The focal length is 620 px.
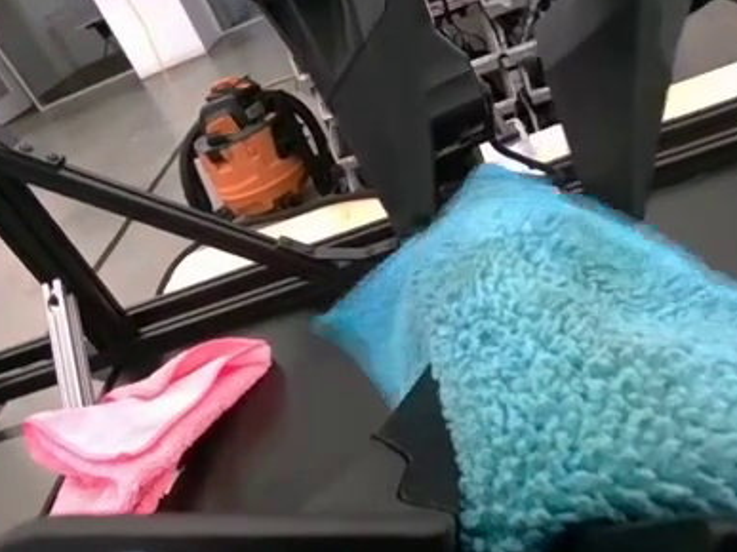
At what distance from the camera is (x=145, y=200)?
1.736 feet

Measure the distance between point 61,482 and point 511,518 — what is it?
1.696 feet

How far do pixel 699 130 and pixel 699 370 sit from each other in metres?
0.54

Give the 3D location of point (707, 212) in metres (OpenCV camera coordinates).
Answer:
(0.260, -0.049, 0.456)

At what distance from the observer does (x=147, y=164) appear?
382.0 cm

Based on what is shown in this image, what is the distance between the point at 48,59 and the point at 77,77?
0.798 ft

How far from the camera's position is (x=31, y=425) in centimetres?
48.0

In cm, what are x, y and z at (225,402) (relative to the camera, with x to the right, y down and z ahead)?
(-10.7, 9.6, 47.2)

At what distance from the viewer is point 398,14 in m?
0.12

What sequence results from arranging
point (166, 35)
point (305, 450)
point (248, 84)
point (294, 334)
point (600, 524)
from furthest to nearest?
point (166, 35) → point (248, 84) → point (294, 334) → point (305, 450) → point (600, 524)

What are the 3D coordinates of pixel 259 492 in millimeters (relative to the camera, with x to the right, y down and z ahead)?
(-71, 143, 408)

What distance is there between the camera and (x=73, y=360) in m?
0.55

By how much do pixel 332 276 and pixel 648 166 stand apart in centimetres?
43.4

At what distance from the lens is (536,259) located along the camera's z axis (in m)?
0.09

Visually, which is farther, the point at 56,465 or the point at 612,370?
the point at 56,465

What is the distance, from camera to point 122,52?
18.001 ft

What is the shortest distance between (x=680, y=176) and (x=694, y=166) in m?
0.01

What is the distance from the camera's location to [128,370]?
0.59m

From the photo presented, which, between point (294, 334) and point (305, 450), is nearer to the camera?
point (305, 450)

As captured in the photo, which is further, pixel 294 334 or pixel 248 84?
pixel 248 84

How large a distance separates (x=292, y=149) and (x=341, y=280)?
2.17m

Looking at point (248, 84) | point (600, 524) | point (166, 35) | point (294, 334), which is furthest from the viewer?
point (166, 35)

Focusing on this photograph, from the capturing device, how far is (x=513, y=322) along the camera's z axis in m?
0.08
